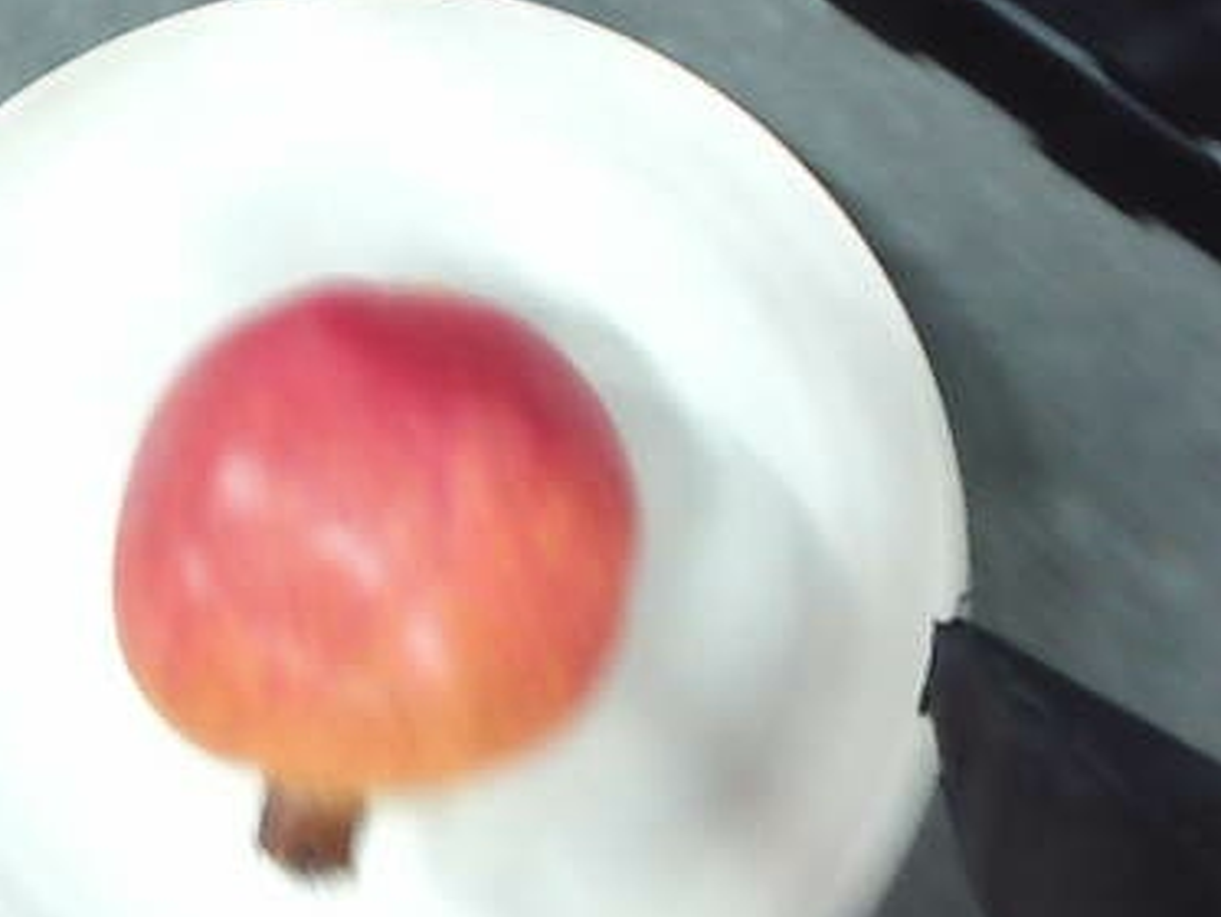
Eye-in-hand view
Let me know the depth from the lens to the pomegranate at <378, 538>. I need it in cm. 18.8 centimetres
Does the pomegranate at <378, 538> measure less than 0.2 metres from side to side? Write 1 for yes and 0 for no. 1
